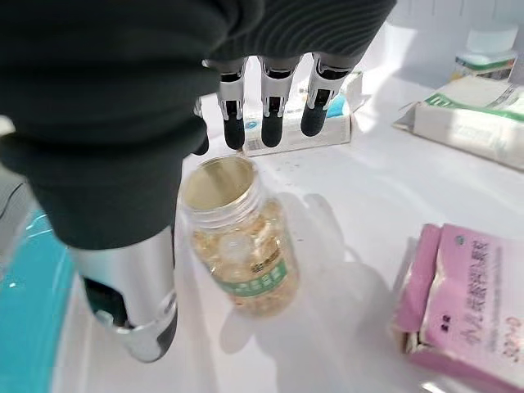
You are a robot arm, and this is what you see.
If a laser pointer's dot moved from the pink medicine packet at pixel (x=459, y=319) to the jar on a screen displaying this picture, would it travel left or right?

left

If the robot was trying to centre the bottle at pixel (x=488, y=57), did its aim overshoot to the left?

yes

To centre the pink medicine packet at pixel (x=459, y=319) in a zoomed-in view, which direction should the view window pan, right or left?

right

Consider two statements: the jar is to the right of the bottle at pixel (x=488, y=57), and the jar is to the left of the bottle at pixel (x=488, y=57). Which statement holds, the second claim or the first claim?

the second claim

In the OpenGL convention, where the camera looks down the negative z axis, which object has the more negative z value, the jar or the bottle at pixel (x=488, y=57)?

the bottle

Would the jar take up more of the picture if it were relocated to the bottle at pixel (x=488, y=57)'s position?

no

